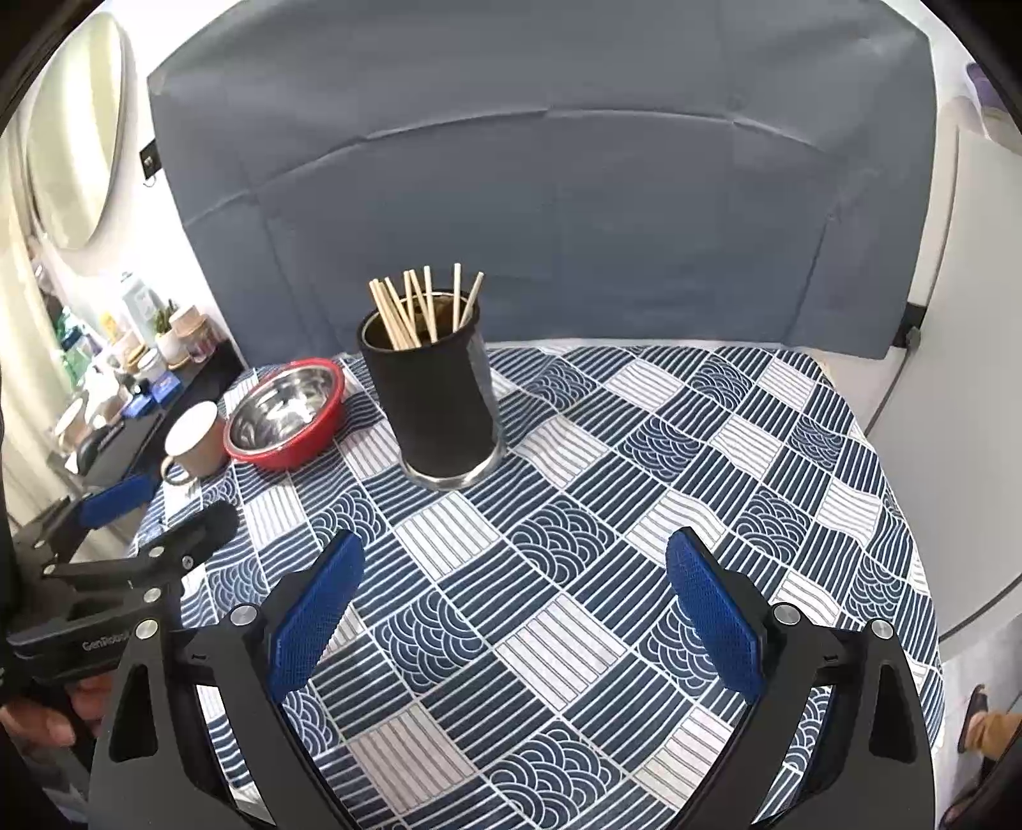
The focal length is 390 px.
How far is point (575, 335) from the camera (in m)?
0.535
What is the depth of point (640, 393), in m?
0.464
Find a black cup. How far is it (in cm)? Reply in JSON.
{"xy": [434, 390], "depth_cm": 31.4}
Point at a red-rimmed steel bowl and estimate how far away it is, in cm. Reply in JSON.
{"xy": [285, 422], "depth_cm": 47.5}
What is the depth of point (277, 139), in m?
0.339
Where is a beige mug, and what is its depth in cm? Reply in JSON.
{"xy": [193, 442], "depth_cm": 39.2}
